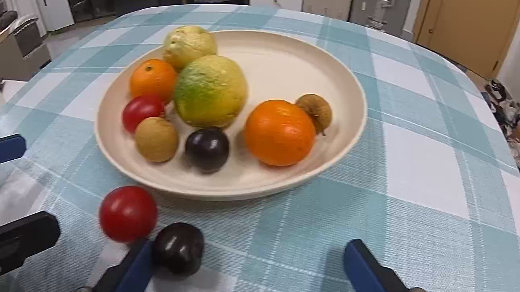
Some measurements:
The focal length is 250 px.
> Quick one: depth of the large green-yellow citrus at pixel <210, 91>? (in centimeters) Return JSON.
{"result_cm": 14.2}
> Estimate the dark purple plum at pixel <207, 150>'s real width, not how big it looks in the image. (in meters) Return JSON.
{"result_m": 0.026}
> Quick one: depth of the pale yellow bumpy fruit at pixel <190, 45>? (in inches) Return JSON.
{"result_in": 7.1}
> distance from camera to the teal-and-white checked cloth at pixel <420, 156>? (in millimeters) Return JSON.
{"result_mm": 167}
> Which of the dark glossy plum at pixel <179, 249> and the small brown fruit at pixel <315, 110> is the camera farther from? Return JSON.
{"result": "small brown fruit"}
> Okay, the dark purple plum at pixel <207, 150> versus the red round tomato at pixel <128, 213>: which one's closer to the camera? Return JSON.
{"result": "red round tomato"}
